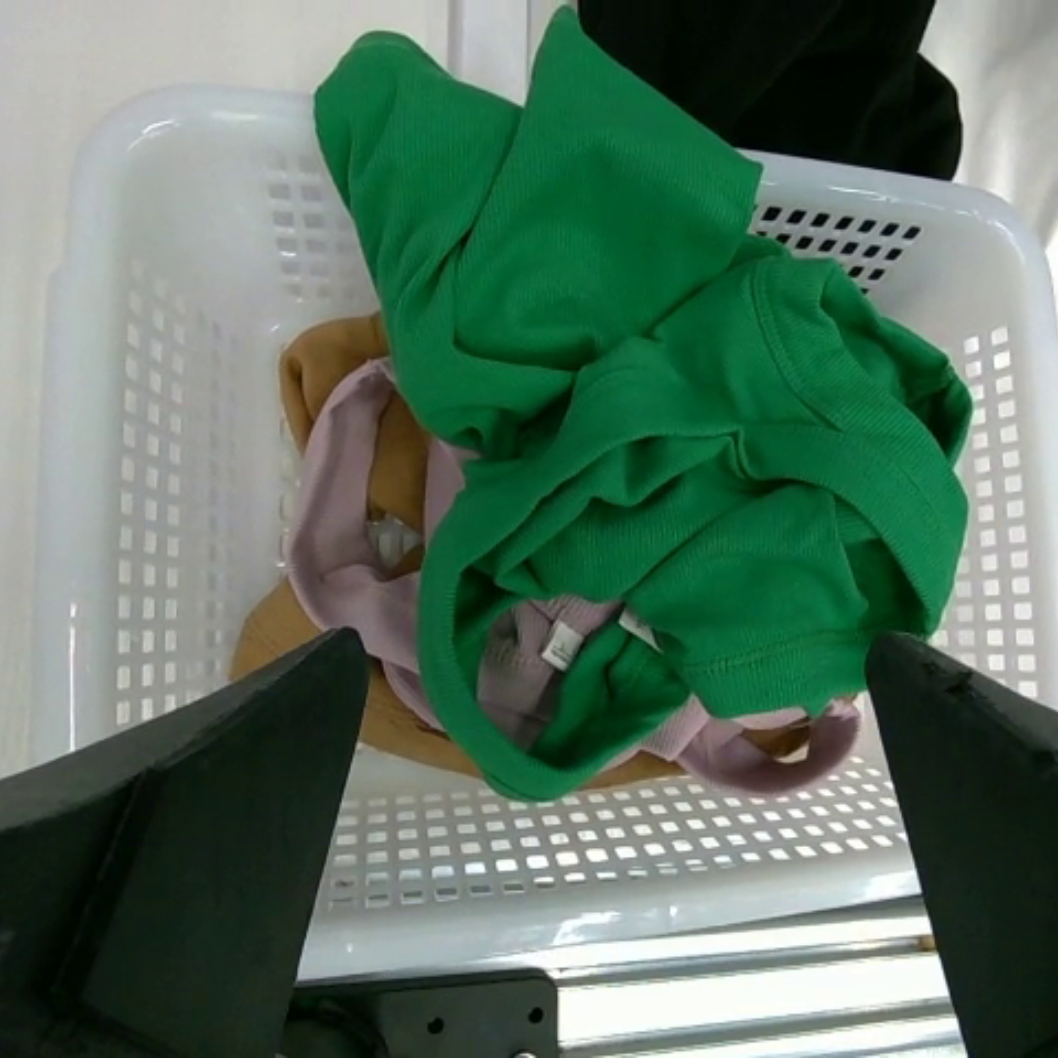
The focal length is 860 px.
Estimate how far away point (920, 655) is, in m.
0.127
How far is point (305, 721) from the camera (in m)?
0.118
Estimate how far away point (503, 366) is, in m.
0.269
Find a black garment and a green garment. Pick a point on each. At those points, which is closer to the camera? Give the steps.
Black garment: at (805, 78), depth ≈ 36.4 cm
Green garment: at (717, 446), depth ≈ 28.3 cm
Compare the depths: 28.3 < 36.4
Answer: green garment
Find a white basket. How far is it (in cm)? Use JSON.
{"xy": [214, 247], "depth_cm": 30.2}
